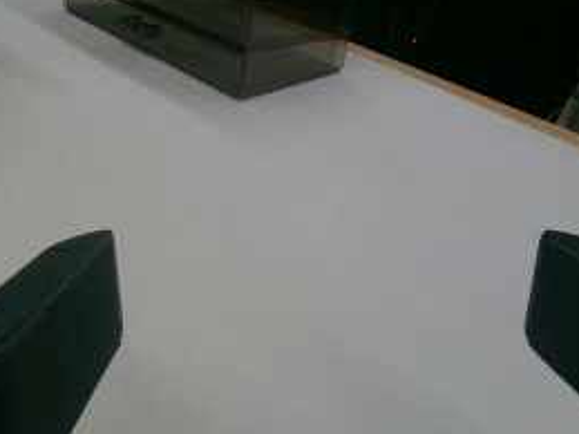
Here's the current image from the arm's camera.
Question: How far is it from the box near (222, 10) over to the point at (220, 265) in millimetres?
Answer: 204

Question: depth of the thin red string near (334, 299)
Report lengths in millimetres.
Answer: thin red string not visible

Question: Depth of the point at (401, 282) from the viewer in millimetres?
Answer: 221

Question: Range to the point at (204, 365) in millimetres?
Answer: 166

